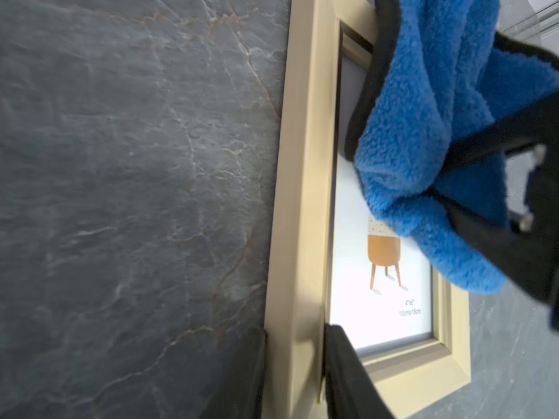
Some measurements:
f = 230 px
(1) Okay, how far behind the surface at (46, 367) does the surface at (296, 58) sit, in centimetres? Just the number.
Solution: 3.6
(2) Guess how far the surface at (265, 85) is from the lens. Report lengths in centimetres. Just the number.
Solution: 10.4
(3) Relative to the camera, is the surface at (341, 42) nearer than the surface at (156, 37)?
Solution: No.
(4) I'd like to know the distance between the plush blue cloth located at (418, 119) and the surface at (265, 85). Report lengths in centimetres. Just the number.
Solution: 6.7
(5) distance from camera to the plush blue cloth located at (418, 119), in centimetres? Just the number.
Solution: 9.7
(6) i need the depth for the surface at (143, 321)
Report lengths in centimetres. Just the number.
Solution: 7.8
